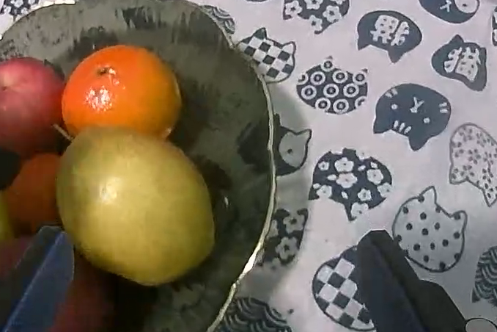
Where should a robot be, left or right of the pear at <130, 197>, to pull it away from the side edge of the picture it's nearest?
right
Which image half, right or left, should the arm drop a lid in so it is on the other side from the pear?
right
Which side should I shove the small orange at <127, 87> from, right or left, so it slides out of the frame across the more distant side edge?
left
